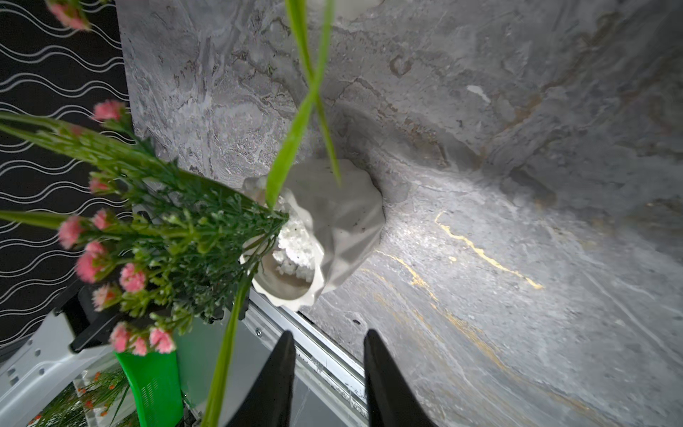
Compare pixel (114, 96) with pixel (504, 363): which one is closer to the camera?
Pixel (504, 363).
Compare pixel (340, 354) with pixel (108, 64): which one is closer to the camera?
Pixel (340, 354).
Compare pixel (446, 177) with pixel (263, 61): which one is closer to the camera?
Pixel (446, 177).
Camera-to-pixel (537, 370) range?
153 mm.
